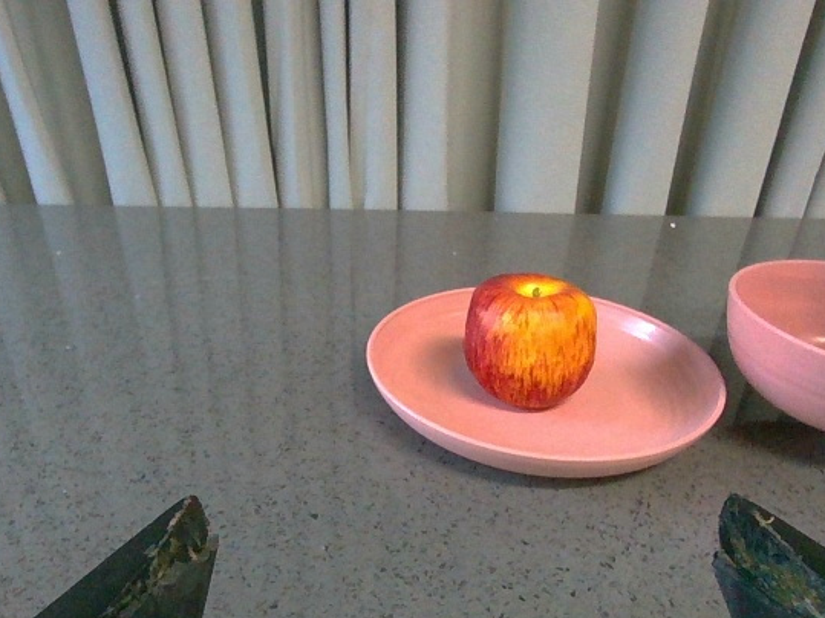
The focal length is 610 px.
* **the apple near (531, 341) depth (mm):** 299
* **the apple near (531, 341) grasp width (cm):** 6.6
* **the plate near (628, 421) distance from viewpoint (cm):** 32.9
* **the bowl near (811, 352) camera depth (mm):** 269
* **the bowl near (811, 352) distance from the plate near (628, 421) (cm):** 9.1
